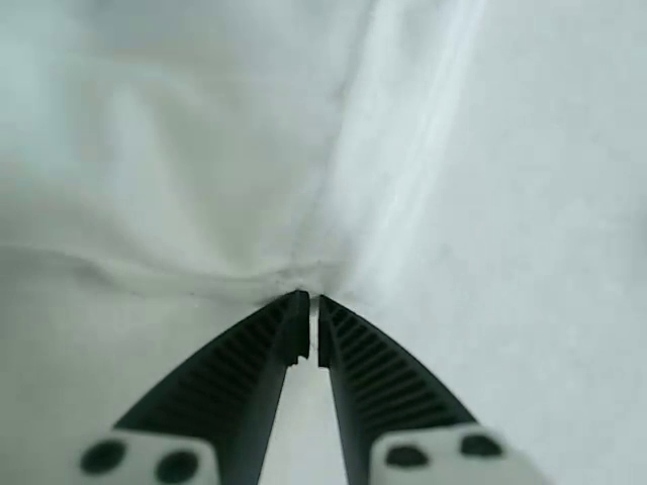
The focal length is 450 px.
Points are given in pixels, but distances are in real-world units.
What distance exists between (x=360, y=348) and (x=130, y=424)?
0.164 ft

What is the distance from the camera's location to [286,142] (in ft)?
0.407

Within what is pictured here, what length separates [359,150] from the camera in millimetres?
124

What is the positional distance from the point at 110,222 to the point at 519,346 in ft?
0.404

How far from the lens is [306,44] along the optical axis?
0.119 meters

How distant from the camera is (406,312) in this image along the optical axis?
0.134 meters

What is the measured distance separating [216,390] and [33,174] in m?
0.083

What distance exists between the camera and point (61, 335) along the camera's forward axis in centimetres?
13.5

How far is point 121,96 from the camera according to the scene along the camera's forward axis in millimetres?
121

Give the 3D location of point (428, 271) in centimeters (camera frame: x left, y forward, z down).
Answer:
(-2.7, 13.2, 0.8)

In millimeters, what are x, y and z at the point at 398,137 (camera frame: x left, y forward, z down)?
(-18, 124, -28)

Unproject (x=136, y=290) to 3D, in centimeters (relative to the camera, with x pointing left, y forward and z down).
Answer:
(5.7, 13.2, 1.4)

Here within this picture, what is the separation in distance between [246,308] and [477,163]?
0.254ft

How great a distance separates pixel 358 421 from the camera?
8.7 cm

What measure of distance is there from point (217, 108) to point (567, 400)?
13.4cm

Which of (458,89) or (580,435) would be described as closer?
(458,89)

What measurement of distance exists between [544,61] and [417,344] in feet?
0.279

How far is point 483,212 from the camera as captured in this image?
0.128 m

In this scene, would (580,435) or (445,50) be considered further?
(580,435)

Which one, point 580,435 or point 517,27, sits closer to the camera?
point 517,27

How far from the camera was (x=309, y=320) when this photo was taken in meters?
0.128
